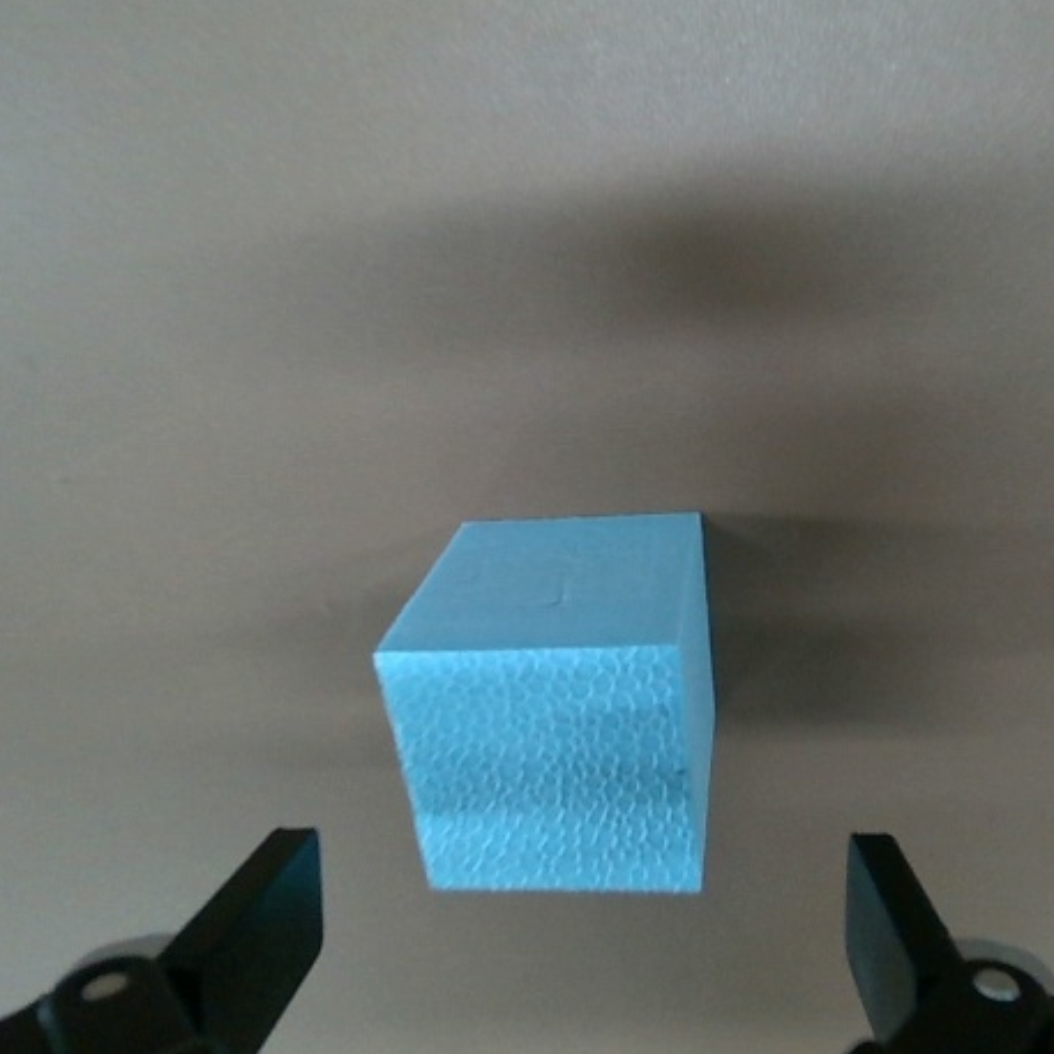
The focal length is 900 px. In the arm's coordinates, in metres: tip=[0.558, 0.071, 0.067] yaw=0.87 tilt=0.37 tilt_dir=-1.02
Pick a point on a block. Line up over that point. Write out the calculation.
Block: at (556, 697)
Spot straight below the gripper: (601, 790)
Offset right in the image ≈ -0.008 m
Offset up in the image ≈ 0.022 m
Image right, in the arm's axes = (cos(yaw), sin(yaw)) = (cos(0.87), sin(0.87)) = (0.645, 0.764)
Image up, in the arm's axes = (-sin(yaw), cos(yaw)) = (-0.764, 0.645)
Move = offset right · image right + offset up · image up = -0.008 · (0.645, 0.764) + 0.022 · (-0.764, 0.645) = (-0.022, 0.008) m
Target = tip + move = (0.558, 0.071) + (-0.022, 0.008) = (0.536, 0.079) m
Distance to move = √((-0.022)² + 0.008²) = 0.023 m
Lined up before the move (within 0.02 m)? 0.023 ≥ 0.02, so no
